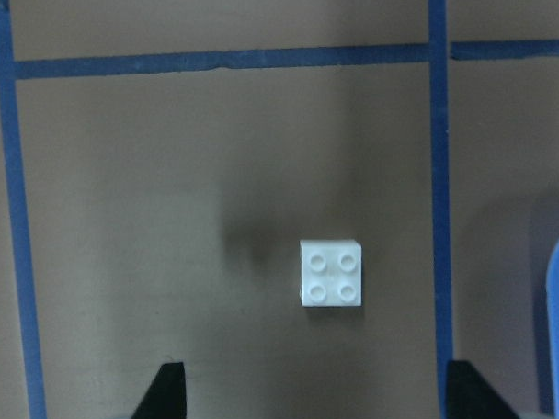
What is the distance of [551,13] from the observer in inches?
8.56

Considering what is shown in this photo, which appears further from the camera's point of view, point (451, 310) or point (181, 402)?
point (451, 310)

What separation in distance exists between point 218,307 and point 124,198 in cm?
7.7

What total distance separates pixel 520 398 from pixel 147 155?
0.800 ft

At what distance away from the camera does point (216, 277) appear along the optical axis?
0.754 feet

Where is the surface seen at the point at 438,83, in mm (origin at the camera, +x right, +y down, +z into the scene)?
(83, -66, 221)

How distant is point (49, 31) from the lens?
22.2 centimetres

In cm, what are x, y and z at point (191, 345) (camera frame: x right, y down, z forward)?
(-4.8, 7.4, 23.2)

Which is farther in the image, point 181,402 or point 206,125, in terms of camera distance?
point 206,125

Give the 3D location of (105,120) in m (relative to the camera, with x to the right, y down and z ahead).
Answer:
(-0.091, -0.047, 0.224)

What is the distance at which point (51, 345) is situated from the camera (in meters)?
0.232

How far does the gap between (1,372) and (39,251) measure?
72 mm

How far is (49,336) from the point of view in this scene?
0.231m

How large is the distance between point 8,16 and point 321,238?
200 mm

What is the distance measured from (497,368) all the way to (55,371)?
9.55 inches

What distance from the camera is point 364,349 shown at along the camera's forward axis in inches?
9.13

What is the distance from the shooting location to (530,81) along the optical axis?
22.0 cm

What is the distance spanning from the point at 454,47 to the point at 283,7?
9.1cm

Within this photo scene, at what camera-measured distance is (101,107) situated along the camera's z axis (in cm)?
22.4

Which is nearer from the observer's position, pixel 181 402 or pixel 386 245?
pixel 181 402

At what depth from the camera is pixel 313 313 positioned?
0.231 metres
